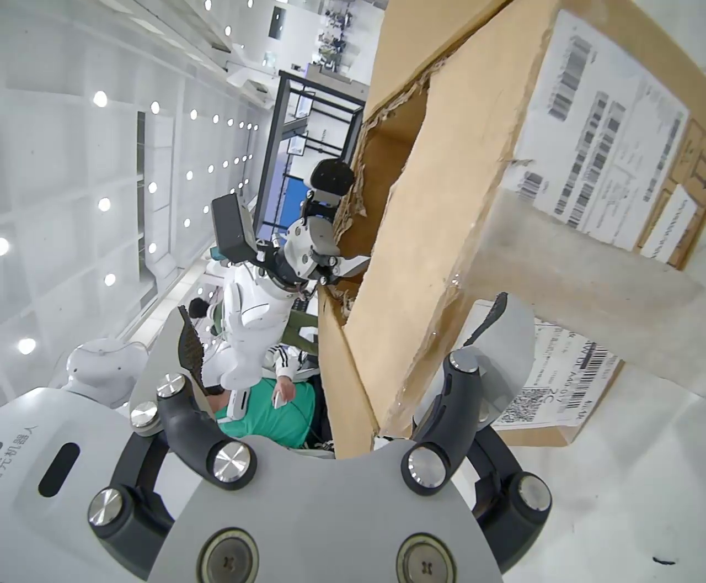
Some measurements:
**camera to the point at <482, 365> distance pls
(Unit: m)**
0.081

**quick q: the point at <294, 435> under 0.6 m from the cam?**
No

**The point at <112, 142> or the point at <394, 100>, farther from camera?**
point at <112, 142>

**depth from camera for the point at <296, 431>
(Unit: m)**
1.194

